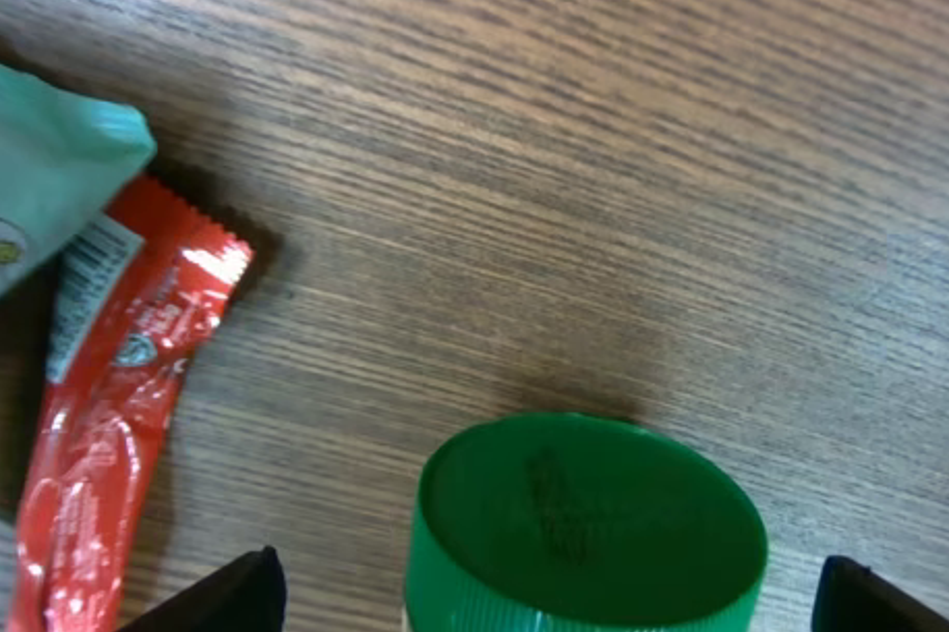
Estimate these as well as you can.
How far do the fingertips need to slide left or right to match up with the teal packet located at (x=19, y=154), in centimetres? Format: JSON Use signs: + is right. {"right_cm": -8.4}
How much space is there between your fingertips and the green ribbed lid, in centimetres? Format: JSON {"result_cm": 1.7}
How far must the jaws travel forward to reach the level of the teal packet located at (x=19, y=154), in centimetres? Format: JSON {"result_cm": 3.6}
